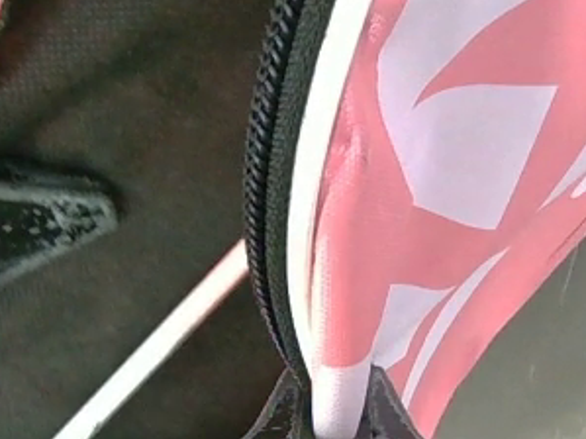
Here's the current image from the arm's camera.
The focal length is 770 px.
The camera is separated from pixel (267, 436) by 10 cm.
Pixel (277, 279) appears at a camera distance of 11 cm.
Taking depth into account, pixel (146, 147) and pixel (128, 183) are 1 cm apart.
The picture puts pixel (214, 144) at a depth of 18 cm.
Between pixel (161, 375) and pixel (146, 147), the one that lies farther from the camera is pixel (161, 375).
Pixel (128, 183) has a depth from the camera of 18 cm.
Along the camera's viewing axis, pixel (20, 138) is 17 cm out.
